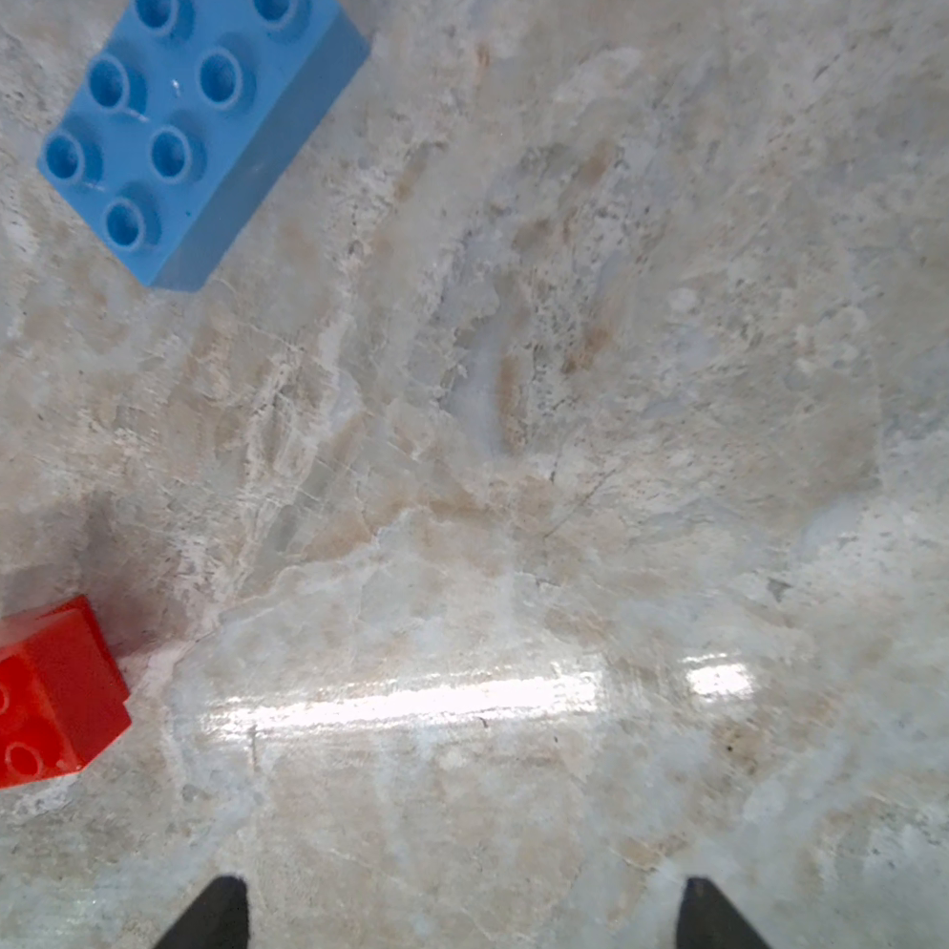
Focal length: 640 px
Operator: If rows were numbered upward starting from the bottom edge, which of the square red lego brick at <26, 694> or the longer blue plastic brick at <222, 70> would be in a higher-numbered row?
Robot: the longer blue plastic brick
Operator: Which direction, left or right in the image, do you nudge the square red lego brick at <26, 694> to move it farther from the longer blue plastic brick at <222, 70>?
Robot: left
Operator: If the arms must not cross, with one working from the image's left and the other from its right, which object goes to the left arm, the longer blue plastic brick at <222, 70> or the square red lego brick at <26, 694>?
Robot: the square red lego brick
Operator: A scan reads the image's pixels row by row starting from the top. Which does it reach first, the longer blue plastic brick at <222, 70> or the square red lego brick at <26, 694>?
Robot: the longer blue plastic brick
